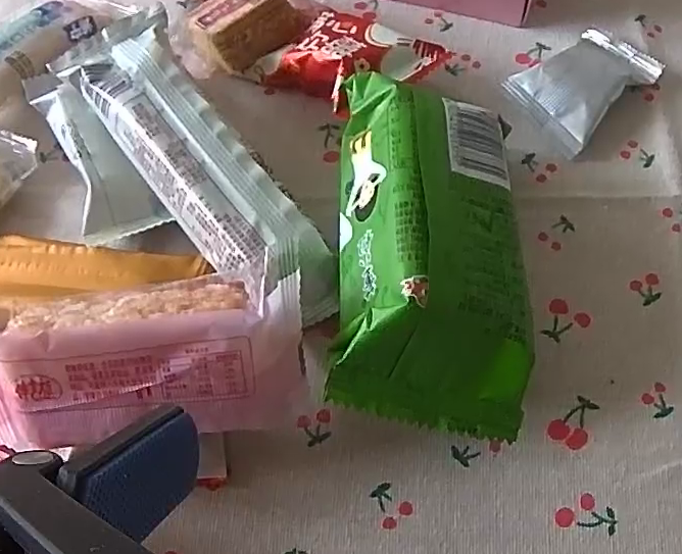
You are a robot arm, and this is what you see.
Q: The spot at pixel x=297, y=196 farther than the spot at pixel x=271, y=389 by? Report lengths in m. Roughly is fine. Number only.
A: 0.07
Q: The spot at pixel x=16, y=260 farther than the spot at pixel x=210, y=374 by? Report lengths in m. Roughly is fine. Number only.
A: 0.05
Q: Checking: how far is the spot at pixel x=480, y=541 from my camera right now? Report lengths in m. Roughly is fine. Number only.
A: 0.20
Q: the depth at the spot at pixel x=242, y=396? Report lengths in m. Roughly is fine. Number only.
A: 0.20
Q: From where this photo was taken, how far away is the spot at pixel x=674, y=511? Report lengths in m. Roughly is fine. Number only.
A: 0.20
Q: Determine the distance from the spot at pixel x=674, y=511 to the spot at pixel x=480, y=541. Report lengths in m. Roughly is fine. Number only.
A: 0.06
